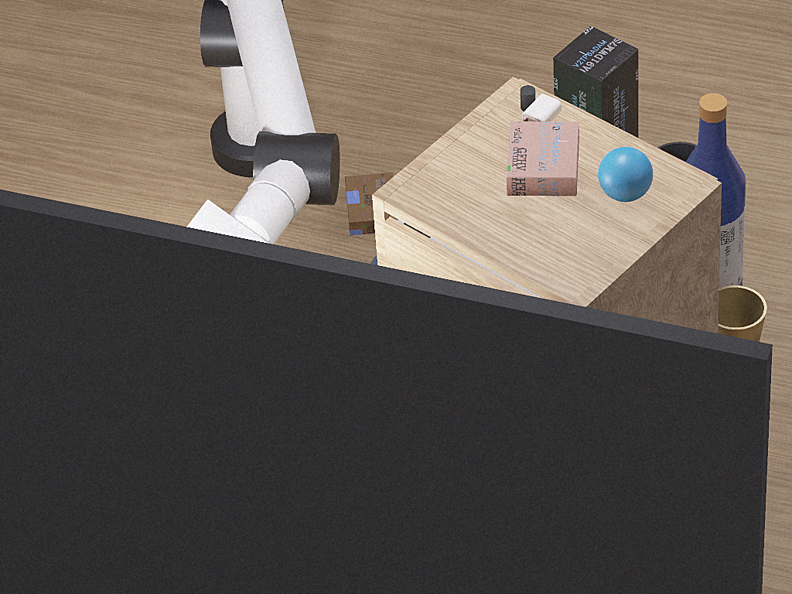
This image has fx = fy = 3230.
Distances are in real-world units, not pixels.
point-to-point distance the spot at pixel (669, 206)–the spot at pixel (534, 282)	18 cm
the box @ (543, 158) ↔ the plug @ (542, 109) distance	9 cm
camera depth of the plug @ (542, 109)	341 cm
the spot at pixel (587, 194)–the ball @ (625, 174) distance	7 cm
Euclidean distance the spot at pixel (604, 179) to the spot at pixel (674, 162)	10 cm
